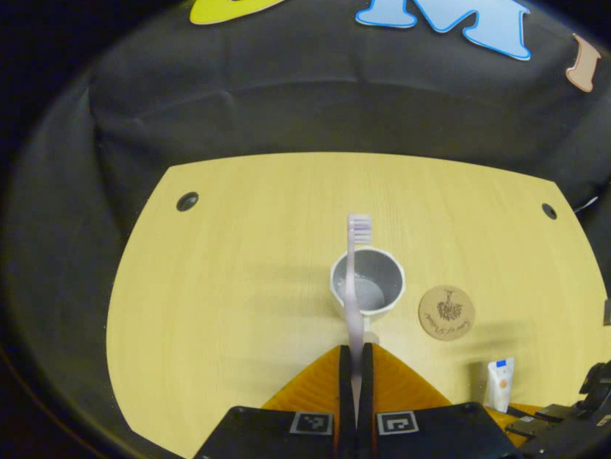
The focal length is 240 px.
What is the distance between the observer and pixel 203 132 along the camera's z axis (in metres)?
0.51

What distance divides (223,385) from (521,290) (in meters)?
0.55

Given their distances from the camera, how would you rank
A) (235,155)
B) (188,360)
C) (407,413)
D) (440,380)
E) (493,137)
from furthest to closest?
(235,155), (493,137), (188,360), (440,380), (407,413)

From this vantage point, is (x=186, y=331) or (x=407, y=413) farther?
(x=186, y=331)

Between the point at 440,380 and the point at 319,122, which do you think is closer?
the point at 440,380

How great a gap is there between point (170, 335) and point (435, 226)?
547 millimetres

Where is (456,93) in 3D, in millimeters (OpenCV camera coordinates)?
(287, -332, 326)

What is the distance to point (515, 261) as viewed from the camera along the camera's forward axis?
0.31 m

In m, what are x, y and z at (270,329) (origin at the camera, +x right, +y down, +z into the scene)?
(-0.058, 0.169, 0.320)

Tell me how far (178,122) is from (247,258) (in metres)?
0.44

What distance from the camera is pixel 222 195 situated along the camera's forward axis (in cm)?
50.6

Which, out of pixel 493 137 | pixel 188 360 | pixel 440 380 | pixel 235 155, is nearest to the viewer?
pixel 440 380

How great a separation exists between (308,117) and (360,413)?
53.6cm

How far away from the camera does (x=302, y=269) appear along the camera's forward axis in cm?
37.4

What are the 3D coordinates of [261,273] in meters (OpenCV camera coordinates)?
(-0.076, 0.081, 0.379)

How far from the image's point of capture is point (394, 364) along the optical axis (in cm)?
9.7

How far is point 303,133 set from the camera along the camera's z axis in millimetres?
502

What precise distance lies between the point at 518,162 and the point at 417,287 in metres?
0.53

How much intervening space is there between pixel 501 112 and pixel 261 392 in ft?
2.52

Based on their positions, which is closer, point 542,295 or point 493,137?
point 542,295

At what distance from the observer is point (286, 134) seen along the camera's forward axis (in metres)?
0.51

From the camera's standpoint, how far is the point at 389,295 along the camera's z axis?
28.6 cm

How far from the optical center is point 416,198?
0.43m
